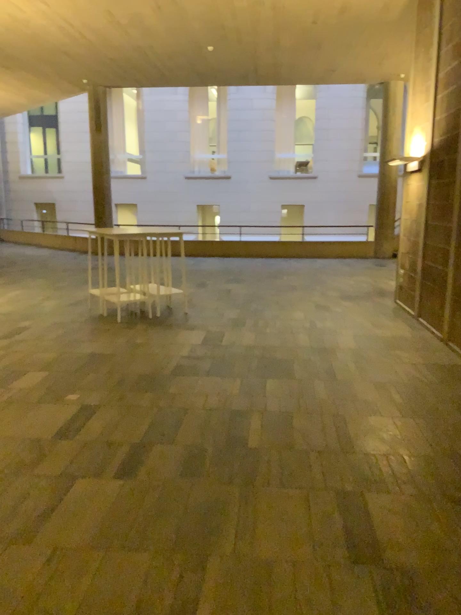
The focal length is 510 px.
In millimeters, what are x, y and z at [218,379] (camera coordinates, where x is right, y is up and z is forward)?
(-98, -702, 4578)

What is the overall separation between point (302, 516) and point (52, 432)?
6.02 feet

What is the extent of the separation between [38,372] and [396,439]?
10.2 feet

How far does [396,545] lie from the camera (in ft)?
7.83

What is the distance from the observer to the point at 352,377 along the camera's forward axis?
4637 millimetres

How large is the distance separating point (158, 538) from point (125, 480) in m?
0.57

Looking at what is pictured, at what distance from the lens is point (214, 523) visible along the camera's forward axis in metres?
2.54

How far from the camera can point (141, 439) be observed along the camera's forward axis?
3.42m

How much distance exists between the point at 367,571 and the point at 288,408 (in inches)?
69.6

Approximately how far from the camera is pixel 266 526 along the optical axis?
2525 mm

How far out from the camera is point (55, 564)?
2252mm

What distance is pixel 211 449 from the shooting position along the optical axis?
3293mm

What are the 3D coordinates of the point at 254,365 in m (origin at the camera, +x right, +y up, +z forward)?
(0.24, -0.62, 4.97)

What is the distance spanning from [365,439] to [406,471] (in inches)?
16.4

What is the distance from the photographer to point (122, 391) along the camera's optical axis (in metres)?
4.27

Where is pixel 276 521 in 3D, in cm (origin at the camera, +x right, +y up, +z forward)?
(23, -110, 256)

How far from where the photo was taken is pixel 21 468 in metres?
3.06
